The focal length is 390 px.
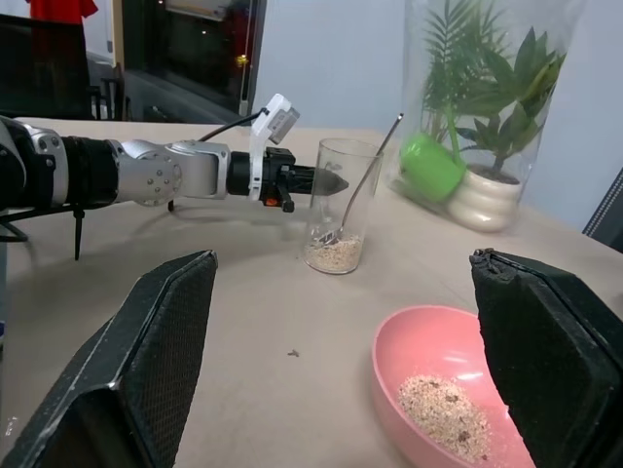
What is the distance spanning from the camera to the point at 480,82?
0.479m

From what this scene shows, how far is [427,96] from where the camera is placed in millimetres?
538

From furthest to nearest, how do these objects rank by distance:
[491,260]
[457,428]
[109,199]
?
1. [109,199]
2. [457,428]
3. [491,260]

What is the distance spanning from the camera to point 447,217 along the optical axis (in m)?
0.584

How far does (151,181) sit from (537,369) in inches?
13.39

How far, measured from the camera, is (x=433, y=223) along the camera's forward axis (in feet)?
1.843

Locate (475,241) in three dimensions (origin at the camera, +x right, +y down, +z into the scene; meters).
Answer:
(0.235, 0.010, 0.538)

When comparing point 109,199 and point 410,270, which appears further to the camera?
point 410,270

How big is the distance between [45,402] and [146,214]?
0.404m

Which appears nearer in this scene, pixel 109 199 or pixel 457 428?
pixel 457 428

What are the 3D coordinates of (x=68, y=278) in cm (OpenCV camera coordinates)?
(-20.1, 3.7, 31.9)

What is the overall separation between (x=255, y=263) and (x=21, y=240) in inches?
8.47

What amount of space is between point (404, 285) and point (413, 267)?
41 mm

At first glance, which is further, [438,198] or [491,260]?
[438,198]

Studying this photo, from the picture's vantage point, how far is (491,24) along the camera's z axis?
0.445 meters

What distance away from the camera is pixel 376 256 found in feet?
1.468

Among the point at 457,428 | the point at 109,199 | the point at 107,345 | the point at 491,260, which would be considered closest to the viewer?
the point at 107,345

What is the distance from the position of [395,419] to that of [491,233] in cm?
42.5

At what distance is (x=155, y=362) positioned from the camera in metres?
0.064

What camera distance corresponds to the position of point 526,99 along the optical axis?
1.519 ft

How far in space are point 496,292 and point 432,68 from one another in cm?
52.1

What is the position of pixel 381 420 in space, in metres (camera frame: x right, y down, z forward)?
(0.046, 0.119, 0.244)

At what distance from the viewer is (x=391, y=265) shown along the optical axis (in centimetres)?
43.8
